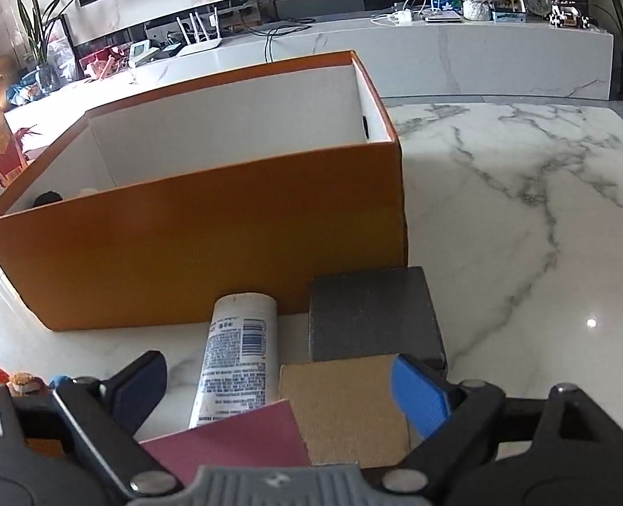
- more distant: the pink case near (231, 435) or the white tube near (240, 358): the white tube
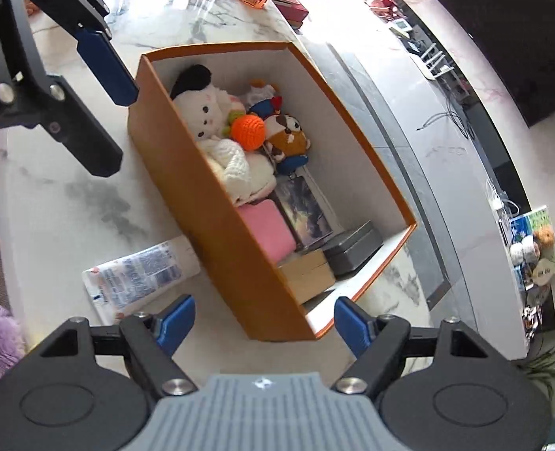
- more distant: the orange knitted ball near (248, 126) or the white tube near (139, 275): the orange knitted ball
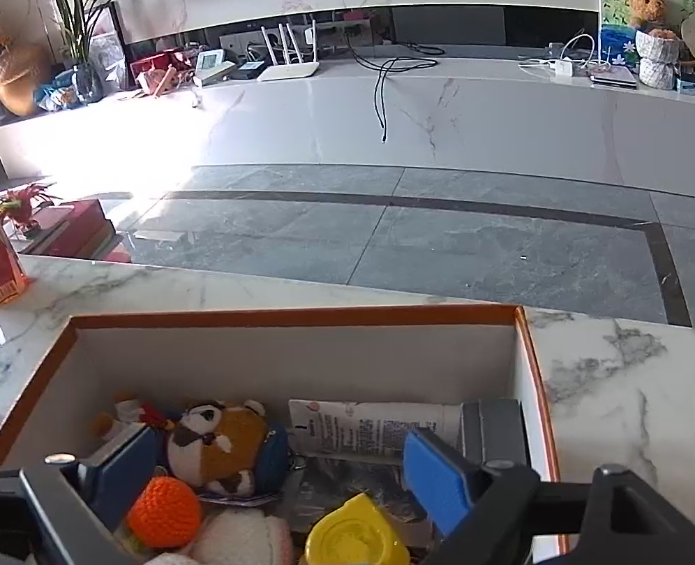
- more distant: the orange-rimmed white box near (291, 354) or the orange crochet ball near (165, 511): the orange-rimmed white box
